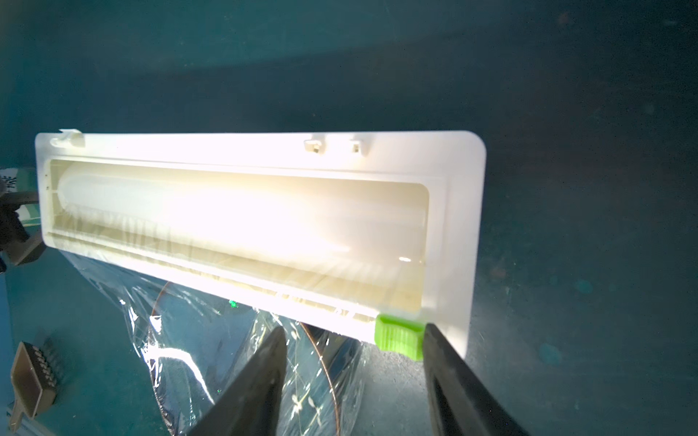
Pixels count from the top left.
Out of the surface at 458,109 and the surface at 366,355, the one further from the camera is the surface at 366,355.
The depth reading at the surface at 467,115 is 0.16 m.
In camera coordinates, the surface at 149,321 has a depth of 0.30 m.
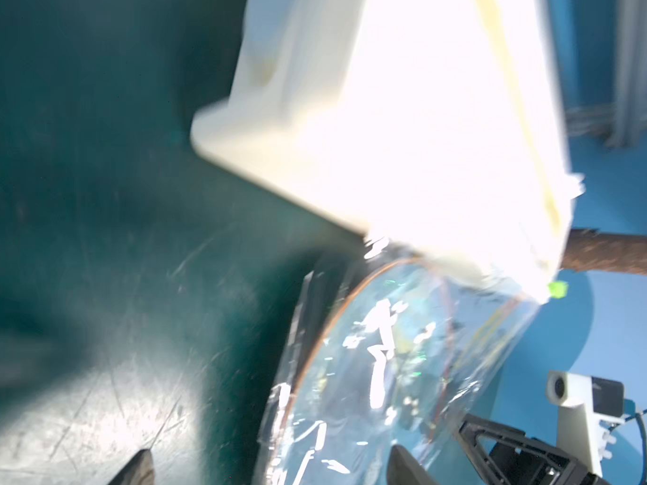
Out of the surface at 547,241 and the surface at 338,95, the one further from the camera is the surface at 547,241.
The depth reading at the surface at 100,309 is 0.10 m.
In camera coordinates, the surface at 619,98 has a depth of 0.55 m.
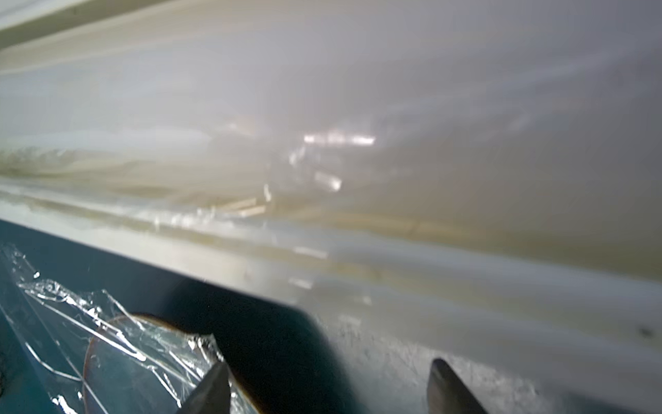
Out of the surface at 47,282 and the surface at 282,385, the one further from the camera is the surface at 47,282.
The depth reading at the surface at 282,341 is 0.19 m.
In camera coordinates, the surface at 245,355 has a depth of 0.20 m.
